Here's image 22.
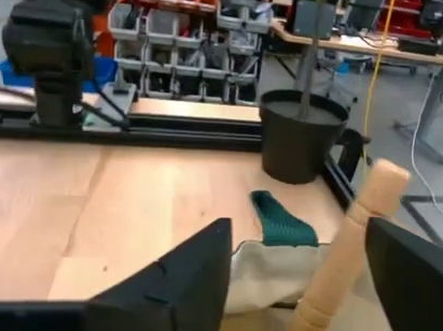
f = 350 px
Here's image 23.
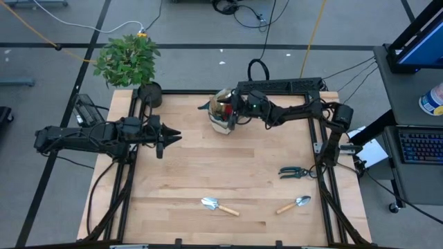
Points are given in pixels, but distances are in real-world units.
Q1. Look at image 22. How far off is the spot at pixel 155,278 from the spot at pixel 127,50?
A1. 85.7 inches.

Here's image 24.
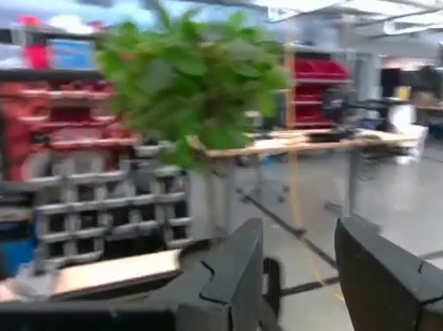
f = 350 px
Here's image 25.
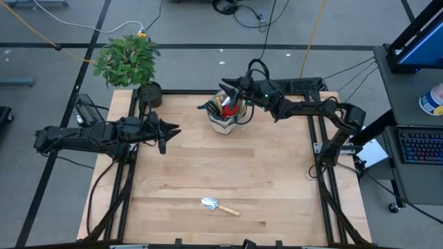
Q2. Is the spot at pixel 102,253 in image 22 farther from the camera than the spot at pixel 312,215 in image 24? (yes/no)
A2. No.

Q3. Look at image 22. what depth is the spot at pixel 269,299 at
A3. 6.1 inches.

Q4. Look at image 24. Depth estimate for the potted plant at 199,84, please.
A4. 14.7 inches.

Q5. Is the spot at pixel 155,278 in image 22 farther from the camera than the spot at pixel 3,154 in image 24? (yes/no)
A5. No.

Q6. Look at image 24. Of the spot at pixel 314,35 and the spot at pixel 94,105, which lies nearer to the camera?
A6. The spot at pixel 94,105.

